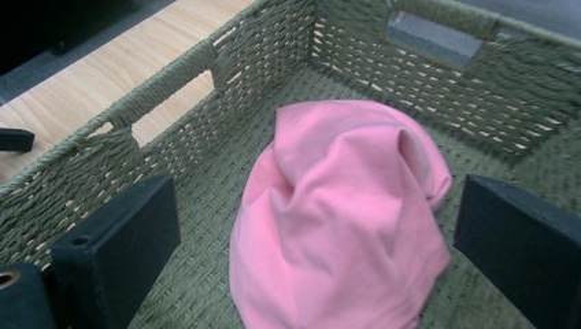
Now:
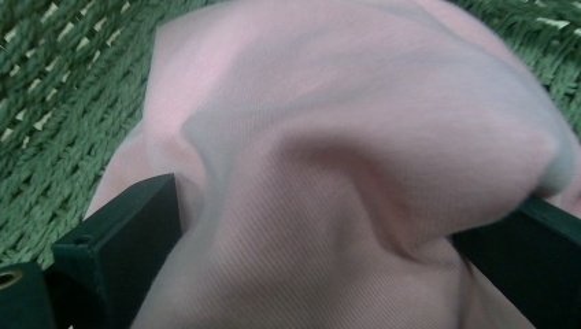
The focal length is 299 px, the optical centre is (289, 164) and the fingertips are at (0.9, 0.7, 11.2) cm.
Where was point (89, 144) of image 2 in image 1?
[239, 154]
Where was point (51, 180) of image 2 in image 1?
[220, 167]
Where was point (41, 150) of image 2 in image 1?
[216, 154]
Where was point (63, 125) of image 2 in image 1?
[225, 145]
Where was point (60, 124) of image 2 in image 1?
[224, 144]
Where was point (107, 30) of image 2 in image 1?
[250, 107]
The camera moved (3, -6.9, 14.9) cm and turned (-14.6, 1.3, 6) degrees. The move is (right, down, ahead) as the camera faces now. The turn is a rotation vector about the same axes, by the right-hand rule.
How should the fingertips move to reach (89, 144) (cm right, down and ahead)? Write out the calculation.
Match in image 1: (239, 154)
Lens distortion: small
Corrected for the turn = (239, 154) rotated by (14.6, -1.3, -6) degrees = (225, 81)
Parallax in x = 225 - 89 = 136 px
Pixels from centre = 225 - 289 = -64 px
Depth = (focal length * move right - pixels from centre * move ahead) / parallax = (299 * 3 - (-64) * 14.9) / 136 = (897 - (-953.6)) / 136 = 1850.6 / 136 = 13.6 cm
Right of the camera = (x - centre x) * depth / focal length = (89 - 289) * 13.6 / 299 = -9.1 cm
Down from the camera = (y - centre y) * depth / focal length = (144 - 164) * 13.6 / 299 = -0.9 cm
Offset = (right, down, depth) - fingertips = (-9.1, -0.9, 13.6) - (0.9, 0.7, 11.2) = (-10.0, -1.6, 2.4) cm
Between the fingers? no
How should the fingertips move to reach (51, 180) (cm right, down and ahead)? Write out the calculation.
Match in image 1: (220, 167)
Lens distortion: small
Corrected for the turn = (220, 167) rotated by (14.6, -1.3, -6) degrees = (207, 97)
Parallax in x = 207 - 51 = 156 px
Pixels from centre = 207 - 289 = -82 px
Depth = (focal length * move right - pixels from centre * move ahead) / parallax = (299 * 3 - (-82) * 14.9) / 156 = (897 - (-1221.8)) / 156 = 2118.8 / 156 = 13.6 cm
Right of the camera ≈ -11.0 cm
Down from the camera ≈ 0.7 cm
Offset = (right, down, depth) - fingertips = (-11.0, 0.7, 13.6) - (0.9, 0.7, 11.2) = (-11.9, 0.0, 2.4) cm
Between the fingers? no
